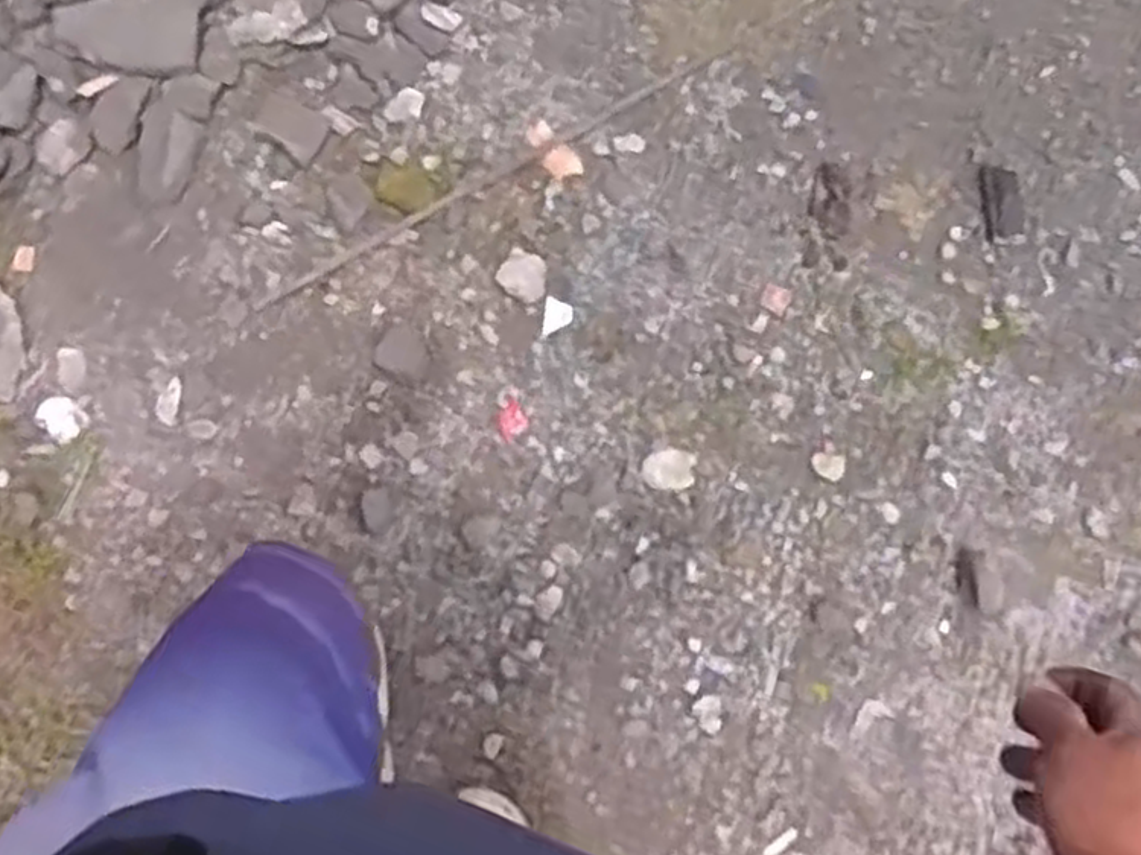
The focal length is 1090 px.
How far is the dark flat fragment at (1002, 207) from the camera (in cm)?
156.6
